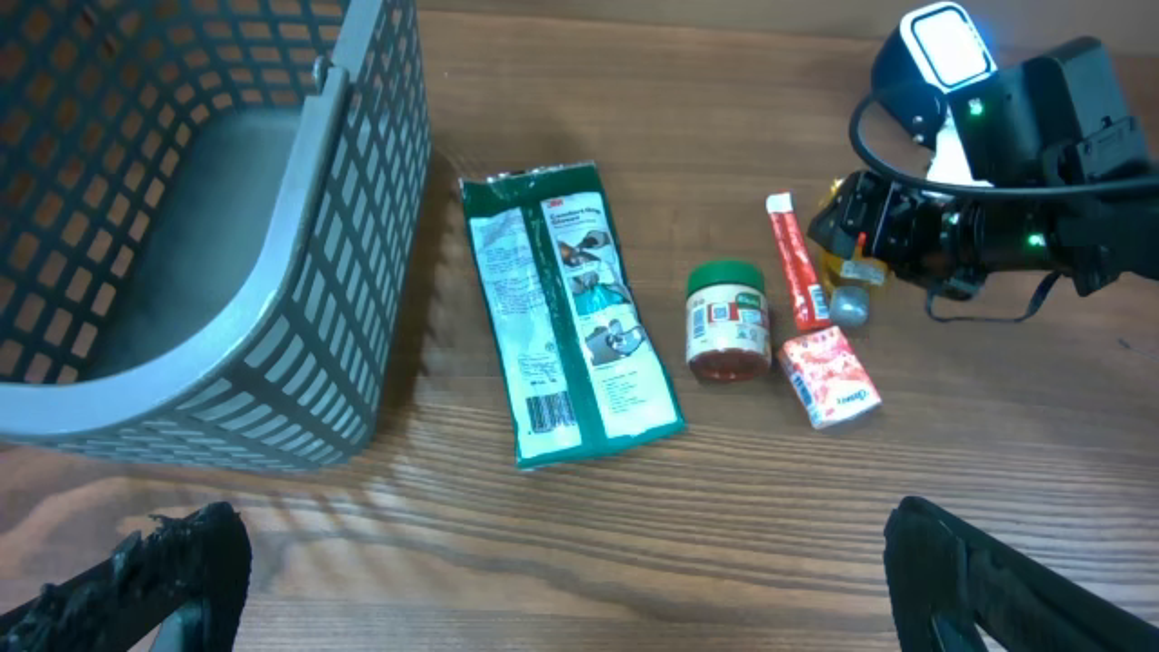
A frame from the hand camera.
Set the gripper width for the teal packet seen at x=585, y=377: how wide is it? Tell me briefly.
Looks like 4.8 inches.
